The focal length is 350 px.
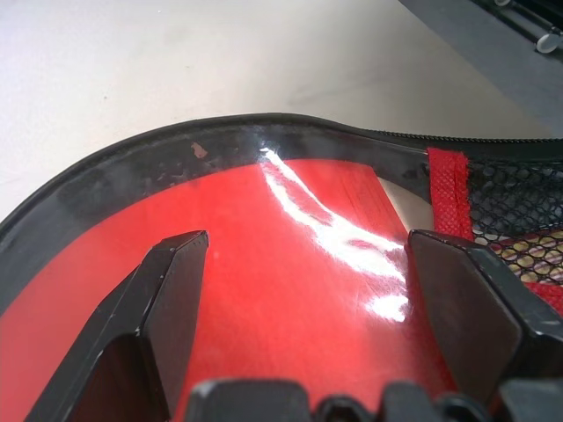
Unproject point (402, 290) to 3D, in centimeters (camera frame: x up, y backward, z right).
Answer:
(-2.3, -10.0, 3.6)

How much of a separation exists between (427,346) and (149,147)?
112 mm

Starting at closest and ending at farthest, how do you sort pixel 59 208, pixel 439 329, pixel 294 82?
pixel 439 329 < pixel 59 208 < pixel 294 82

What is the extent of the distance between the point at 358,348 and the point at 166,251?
5.7cm

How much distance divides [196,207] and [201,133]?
30 millimetres

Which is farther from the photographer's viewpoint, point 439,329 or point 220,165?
point 220,165

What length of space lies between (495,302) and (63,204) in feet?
0.417

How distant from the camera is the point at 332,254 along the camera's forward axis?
10.7 centimetres

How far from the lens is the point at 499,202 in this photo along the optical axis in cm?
10.5

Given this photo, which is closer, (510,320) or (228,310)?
(510,320)

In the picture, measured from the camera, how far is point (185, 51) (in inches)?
7.26

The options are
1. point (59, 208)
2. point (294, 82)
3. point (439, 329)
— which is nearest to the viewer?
point (439, 329)

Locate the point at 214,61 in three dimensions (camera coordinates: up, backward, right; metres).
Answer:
(0.078, -0.176, -0.032)

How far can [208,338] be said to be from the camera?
0.318 ft

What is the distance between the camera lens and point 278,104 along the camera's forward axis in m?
0.155

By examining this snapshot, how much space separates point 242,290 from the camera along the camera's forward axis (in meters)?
0.103

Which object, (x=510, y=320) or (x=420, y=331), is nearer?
(x=510, y=320)

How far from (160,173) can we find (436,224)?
96mm

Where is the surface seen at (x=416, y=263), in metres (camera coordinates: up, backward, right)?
(-0.015, -0.102, 0.041)

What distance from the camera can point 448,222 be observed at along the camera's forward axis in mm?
106

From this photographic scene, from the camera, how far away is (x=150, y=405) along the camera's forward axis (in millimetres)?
65

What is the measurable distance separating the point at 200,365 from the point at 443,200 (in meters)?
0.088

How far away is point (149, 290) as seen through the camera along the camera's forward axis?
0.216ft
